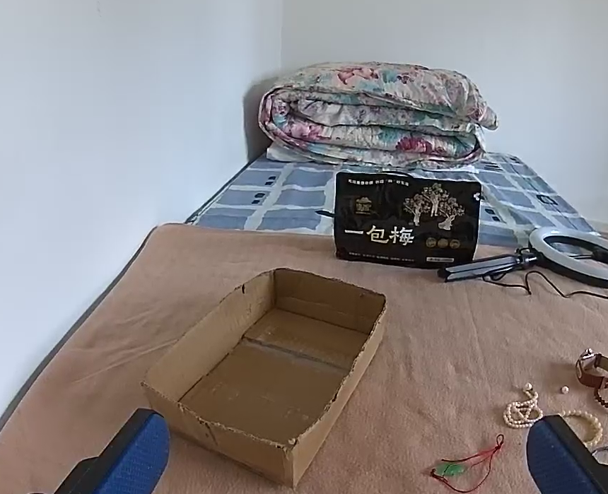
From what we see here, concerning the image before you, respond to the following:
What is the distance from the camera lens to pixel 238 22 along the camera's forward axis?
115.0 centimetres

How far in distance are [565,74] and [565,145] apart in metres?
0.33

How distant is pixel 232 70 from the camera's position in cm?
116.8

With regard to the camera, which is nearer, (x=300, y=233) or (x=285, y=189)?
(x=300, y=233)

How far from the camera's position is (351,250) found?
72.6 centimetres

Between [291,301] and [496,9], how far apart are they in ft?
5.29

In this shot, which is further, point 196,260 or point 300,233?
point 300,233

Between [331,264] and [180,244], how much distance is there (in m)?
0.28

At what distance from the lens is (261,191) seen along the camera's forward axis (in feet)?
3.72

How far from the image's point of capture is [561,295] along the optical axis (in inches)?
24.89

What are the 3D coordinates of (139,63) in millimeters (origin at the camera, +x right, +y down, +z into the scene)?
(-291, -326, 681)

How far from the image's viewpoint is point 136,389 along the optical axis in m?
0.45

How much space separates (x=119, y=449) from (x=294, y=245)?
2.297ft

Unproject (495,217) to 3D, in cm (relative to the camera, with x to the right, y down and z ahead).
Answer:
(46.5, -8.0, 99.7)

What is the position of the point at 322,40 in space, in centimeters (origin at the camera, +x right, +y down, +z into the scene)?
(5.8, -85.8, 166.7)

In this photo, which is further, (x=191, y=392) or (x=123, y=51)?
(x=123, y=51)

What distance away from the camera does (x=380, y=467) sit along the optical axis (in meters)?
0.36

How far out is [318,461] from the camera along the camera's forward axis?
1.211ft

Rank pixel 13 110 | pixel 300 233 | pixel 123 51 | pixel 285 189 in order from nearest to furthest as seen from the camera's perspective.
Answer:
pixel 13 110 → pixel 123 51 → pixel 300 233 → pixel 285 189

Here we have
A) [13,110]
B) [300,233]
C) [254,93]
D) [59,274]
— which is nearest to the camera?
[13,110]

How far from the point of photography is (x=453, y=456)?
0.36 m

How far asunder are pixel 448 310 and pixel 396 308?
0.08m

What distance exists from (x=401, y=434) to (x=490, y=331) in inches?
9.23
